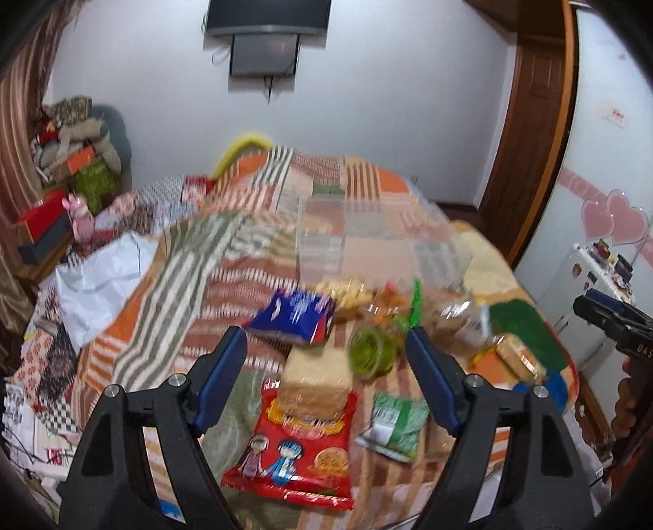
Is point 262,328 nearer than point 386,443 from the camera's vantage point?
No

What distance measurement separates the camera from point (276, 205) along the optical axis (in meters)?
0.624

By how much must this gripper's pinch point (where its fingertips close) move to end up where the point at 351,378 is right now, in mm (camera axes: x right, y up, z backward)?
(20, -58, -57)

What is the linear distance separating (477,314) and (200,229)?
0.459 meters

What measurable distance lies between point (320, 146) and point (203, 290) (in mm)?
1502

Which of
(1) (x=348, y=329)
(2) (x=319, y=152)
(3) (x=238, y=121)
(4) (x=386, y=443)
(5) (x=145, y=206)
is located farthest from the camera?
(2) (x=319, y=152)

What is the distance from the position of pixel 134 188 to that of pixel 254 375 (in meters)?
1.831

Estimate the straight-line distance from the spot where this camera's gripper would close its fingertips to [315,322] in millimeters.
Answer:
114

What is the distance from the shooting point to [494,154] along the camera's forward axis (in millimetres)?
1816

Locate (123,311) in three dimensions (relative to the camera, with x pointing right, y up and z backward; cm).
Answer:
(-34.0, -8.0, -31.2)

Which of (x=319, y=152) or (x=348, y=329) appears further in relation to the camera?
(x=319, y=152)

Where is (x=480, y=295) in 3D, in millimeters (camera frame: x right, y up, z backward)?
(259, -54, -363)

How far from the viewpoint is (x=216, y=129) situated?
1318 millimetres

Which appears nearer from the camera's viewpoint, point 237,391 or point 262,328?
point 237,391

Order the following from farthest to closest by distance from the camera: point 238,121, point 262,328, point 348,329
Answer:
point 238,121 > point 348,329 > point 262,328

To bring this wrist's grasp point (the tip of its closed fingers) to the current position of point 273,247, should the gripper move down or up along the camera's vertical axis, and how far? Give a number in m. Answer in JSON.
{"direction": "up", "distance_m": 0.062}

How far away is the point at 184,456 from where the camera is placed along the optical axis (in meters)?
0.040

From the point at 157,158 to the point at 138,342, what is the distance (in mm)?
1560

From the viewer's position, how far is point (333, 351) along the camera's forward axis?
23.4 cm

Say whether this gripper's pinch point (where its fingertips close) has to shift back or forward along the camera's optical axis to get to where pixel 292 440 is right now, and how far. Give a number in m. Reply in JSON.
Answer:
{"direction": "forward", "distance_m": 0.024}

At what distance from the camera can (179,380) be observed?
0.222 feet

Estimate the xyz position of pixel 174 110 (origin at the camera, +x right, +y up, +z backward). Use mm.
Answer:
(-962, 961, -1137)

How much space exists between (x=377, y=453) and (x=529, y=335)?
0.995ft

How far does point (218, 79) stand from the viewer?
111.1 cm

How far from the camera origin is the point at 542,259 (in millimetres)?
1023

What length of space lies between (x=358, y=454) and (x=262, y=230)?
1.266 feet

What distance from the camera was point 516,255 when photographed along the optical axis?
3.886 ft
